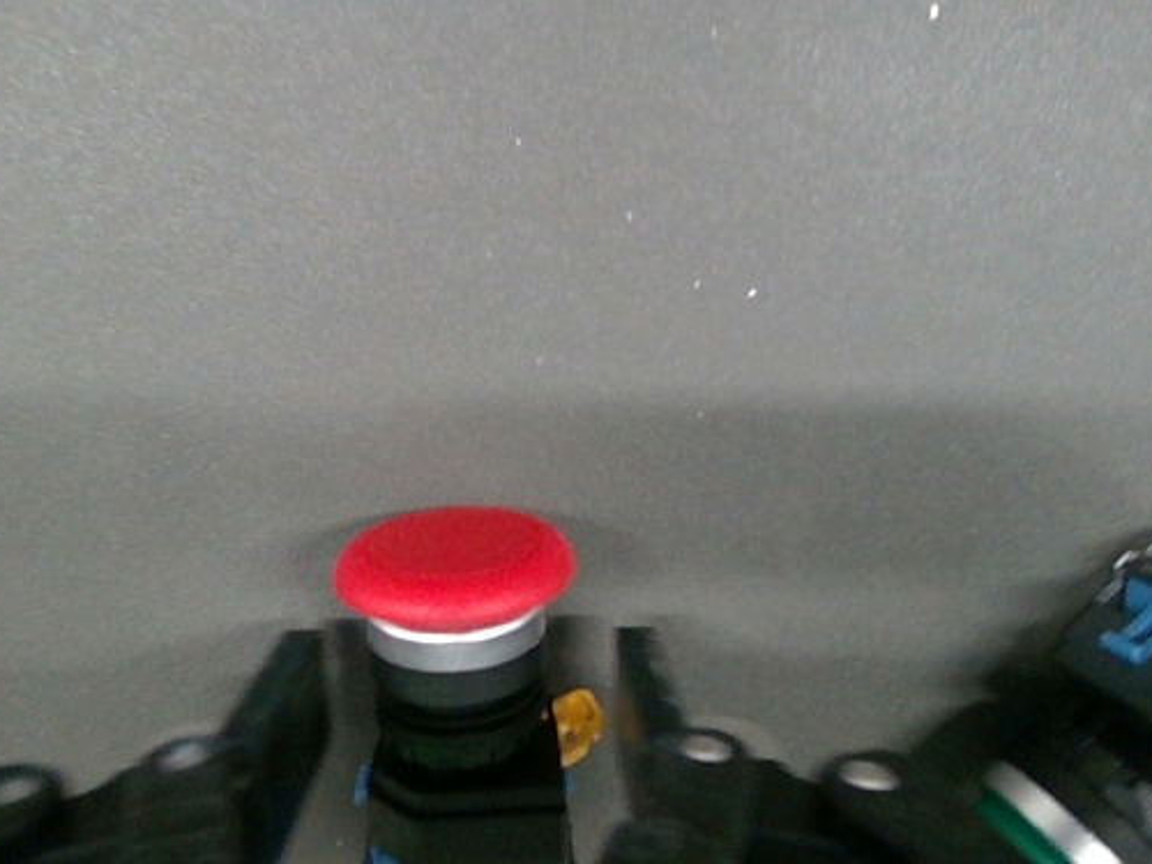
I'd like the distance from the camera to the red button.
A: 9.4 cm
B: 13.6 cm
B

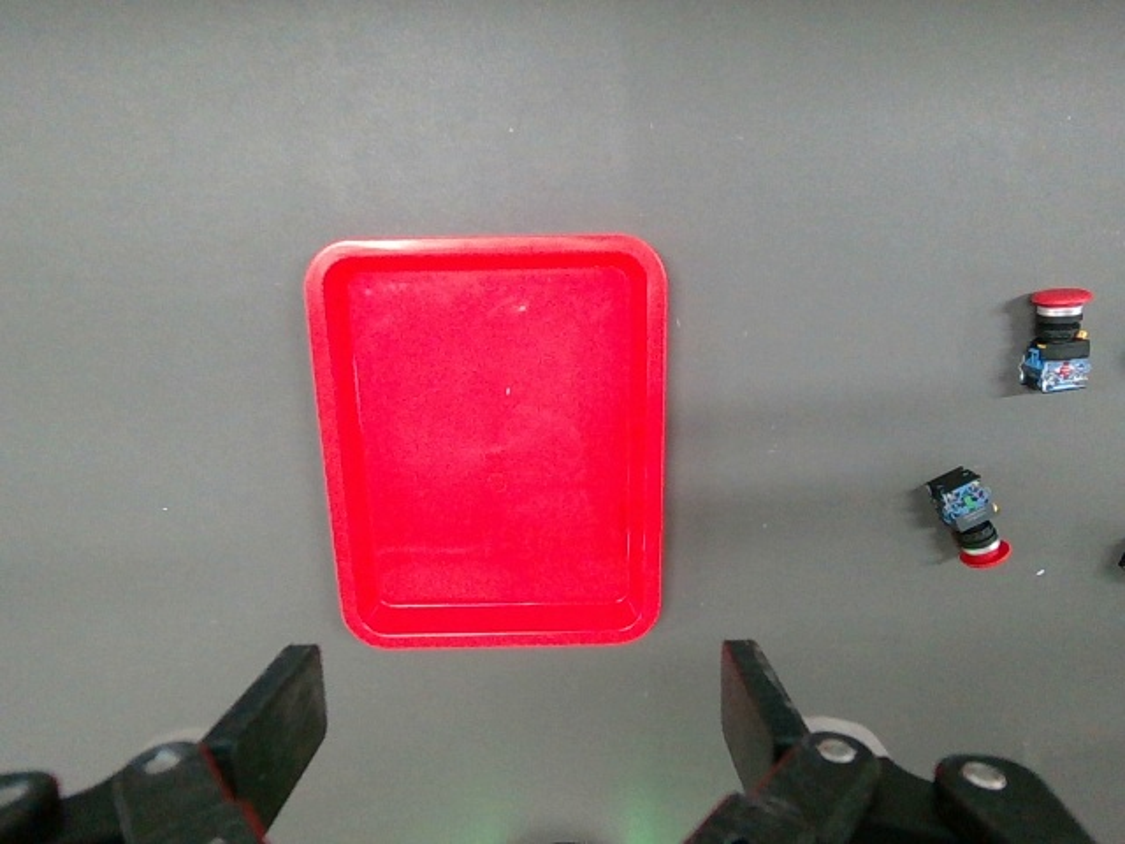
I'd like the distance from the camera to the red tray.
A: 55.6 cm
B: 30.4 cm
A

